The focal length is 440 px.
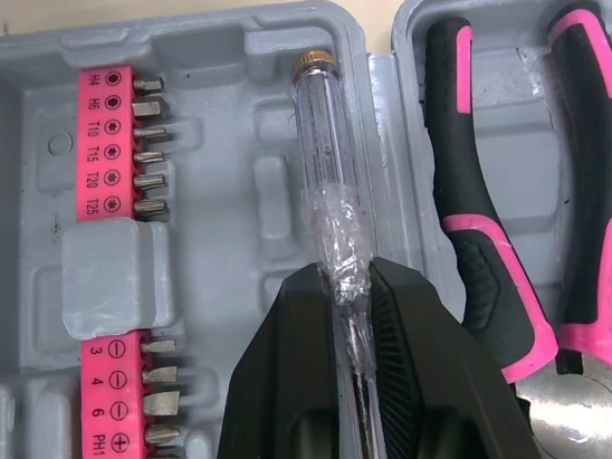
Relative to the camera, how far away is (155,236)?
0.119 metres

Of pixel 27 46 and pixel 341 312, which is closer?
pixel 341 312

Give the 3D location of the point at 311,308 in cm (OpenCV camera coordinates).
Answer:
(0.1, 1.4, 7.5)

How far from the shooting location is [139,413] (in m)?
0.110

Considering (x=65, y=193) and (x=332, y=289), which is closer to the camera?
(x=332, y=289)

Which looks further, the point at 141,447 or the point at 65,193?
the point at 65,193

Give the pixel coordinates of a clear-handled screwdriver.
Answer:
(324, 142)

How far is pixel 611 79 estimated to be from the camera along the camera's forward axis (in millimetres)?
116

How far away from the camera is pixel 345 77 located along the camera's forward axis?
0.123m

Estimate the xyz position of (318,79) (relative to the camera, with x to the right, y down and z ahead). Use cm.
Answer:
(0.3, -3.8, 11.3)

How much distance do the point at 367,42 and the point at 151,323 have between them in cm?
10.7

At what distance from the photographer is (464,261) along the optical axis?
114mm

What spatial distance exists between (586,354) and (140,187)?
0.124 m

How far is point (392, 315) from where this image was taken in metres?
0.075

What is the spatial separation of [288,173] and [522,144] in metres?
0.067

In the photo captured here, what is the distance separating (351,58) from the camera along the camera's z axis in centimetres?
12.4

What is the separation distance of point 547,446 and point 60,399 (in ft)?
0.404

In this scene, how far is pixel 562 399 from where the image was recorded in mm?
107

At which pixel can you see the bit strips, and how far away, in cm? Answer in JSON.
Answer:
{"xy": [111, 133], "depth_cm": 12.4}
